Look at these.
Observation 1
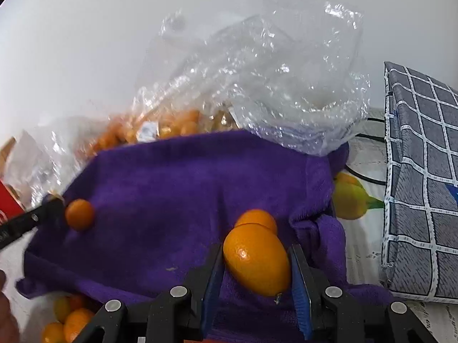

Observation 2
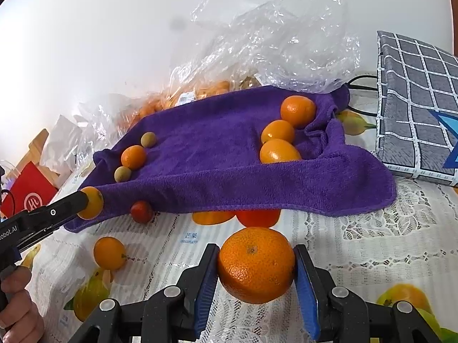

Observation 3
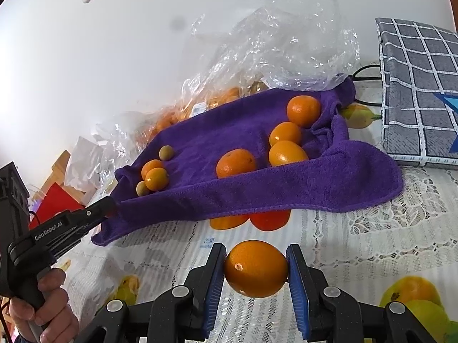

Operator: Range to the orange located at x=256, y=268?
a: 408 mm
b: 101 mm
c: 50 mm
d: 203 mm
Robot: b
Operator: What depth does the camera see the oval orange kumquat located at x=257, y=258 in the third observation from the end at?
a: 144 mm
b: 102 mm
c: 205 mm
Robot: b
